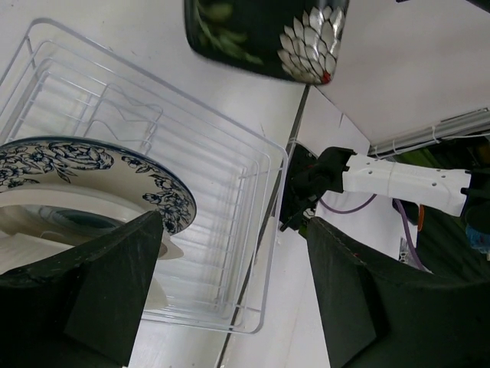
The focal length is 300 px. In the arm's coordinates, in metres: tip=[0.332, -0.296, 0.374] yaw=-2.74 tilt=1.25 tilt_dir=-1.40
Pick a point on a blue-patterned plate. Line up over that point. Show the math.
Blue-patterned plate: pixel (108, 168)
Spot straight below the gripper: (99, 255)
Error right in the picture ≈ -0.030 m (measured parallel to the ground, though from here the point appears right of the landing spot)
Error up in the picture ≈ 0.079 m
Picture right, in the arm's axes = (cos(yaw), sin(yaw)) = (cos(-2.74), sin(-2.74)) = (-0.920, -0.391)
Picture up, in the arm's axes = (-sin(yaw), cos(yaw)) = (0.391, -0.920)
Move = error right · picture right + error up · picture up = -0.030 · (-0.920, -0.391) + 0.079 · (0.391, -0.920) = (0.058, -0.061) m
New position = tip + move = (0.332, -0.296) + (0.058, -0.061) = (0.390, -0.357) m
Distance to move = √(0.058² + (-0.061)²) = 0.084 m
Lined up before moving (within 0.02 m)? 0.084 ≥ 0.02, so no
